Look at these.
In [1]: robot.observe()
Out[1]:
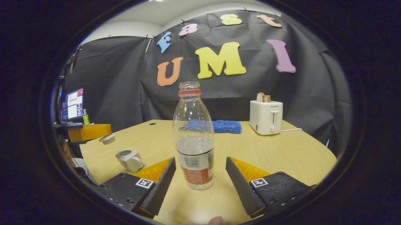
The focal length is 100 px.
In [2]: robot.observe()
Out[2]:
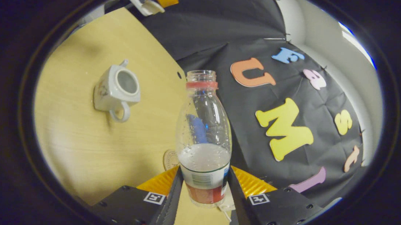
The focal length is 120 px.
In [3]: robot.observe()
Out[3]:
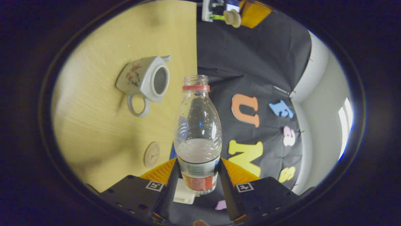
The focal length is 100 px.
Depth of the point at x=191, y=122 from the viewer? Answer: 103 mm
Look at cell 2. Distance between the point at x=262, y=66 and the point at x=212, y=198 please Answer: 1000 mm
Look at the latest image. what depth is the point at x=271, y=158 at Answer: 624 mm
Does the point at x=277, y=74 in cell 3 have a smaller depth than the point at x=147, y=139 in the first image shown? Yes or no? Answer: no
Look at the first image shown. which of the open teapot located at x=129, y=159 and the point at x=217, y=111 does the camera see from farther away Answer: the point at x=217, y=111
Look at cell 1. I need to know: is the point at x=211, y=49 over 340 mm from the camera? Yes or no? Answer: yes
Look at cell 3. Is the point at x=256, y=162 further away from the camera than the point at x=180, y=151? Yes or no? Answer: yes
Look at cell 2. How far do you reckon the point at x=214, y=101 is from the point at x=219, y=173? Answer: 86 mm
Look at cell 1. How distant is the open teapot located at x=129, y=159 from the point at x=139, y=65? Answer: 1374 mm
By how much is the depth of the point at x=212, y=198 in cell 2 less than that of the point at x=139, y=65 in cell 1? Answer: 878 mm
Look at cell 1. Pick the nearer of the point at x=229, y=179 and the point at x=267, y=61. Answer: the point at x=229, y=179
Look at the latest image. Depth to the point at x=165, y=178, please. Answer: 80 mm
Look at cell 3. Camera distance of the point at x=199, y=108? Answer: 105 mm
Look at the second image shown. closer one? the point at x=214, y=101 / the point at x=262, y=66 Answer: the point at x=214, y=101
